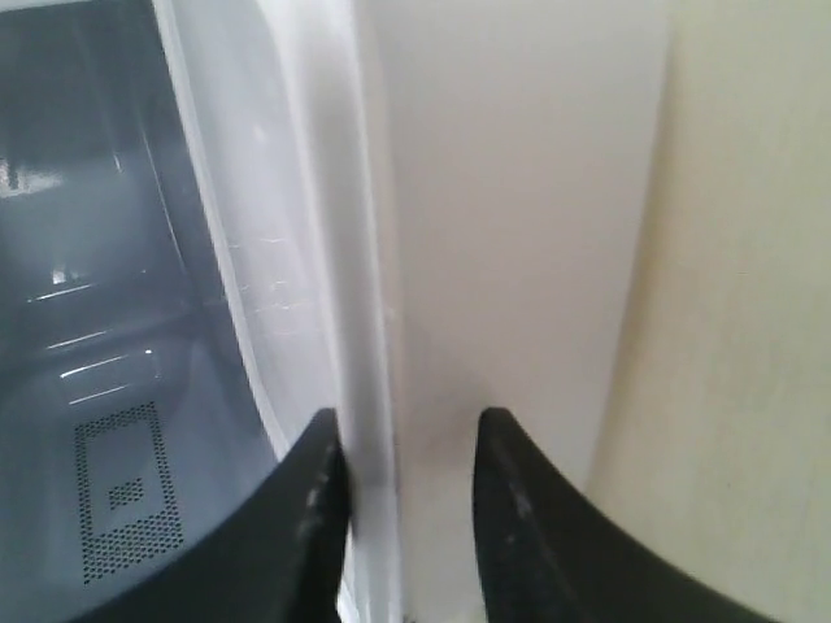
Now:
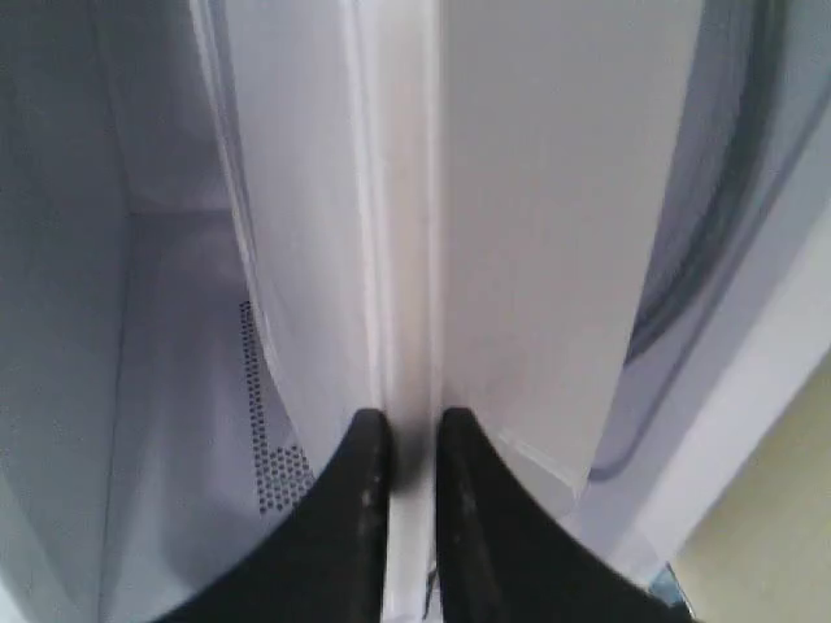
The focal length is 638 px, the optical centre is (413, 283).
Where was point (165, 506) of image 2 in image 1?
out of view
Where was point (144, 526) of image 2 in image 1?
out of view
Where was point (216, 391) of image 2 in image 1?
[50, 526]
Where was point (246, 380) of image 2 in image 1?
[76, 512]
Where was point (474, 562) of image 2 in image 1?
on the gripper
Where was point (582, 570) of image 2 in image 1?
on the gripper
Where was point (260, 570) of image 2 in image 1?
on the gripper
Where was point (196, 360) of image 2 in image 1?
[35, 505]
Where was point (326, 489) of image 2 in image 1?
on the gripper
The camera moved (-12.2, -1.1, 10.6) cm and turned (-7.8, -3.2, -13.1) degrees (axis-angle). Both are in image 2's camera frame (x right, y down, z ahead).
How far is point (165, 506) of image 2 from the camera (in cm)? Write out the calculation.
Match in image 1: out of view, so can't triangulate
Depth ≈ 25.4 cm
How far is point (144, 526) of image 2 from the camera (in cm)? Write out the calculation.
Match in image 1: out of view, so can't triangulate
Depth ≈ 24.6 cm
